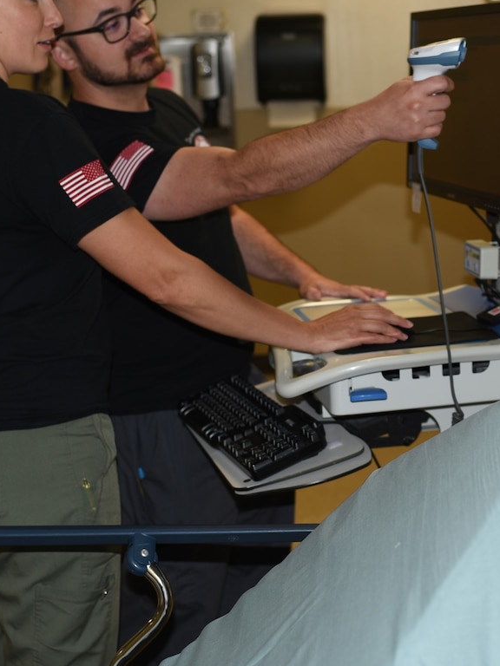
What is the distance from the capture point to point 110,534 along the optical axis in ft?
4.62

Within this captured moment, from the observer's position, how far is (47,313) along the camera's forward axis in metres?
1.67

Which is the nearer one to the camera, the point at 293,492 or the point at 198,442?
the point at 198,442

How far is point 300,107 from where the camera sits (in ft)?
16.0

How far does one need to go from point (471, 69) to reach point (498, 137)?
0.17 meters

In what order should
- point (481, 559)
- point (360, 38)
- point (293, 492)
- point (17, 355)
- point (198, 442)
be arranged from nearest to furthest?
1. point (481, 559)
2. point (17, 355)
3. point (198, 442)
4. point (293, 492)
5. point (360, 38)

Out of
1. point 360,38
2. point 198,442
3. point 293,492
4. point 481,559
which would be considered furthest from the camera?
point 360,38

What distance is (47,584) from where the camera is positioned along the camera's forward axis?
1.70 metres

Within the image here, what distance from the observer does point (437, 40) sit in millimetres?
2051

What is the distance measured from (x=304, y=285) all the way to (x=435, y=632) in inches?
60.0

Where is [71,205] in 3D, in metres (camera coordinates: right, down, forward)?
(-0.27, -0.19, 1.56)

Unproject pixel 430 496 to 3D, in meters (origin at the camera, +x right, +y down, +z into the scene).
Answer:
(0.18, 0.17, 1.04)

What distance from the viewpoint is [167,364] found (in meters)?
2.22

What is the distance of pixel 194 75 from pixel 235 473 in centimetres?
332

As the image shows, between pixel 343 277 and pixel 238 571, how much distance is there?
2716 mm

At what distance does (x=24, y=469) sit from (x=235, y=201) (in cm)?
69

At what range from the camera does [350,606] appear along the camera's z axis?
1.00 metres

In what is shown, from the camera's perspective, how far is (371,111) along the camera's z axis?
1738 millimetres

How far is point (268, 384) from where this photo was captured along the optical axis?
2.17 meters

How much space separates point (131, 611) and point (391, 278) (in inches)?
117

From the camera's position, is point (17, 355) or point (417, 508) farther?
point (17, 355)

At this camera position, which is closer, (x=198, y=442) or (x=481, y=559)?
(x=481, y=559)

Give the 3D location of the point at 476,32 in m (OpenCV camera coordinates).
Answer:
(0.42, -0.55, 1.88)
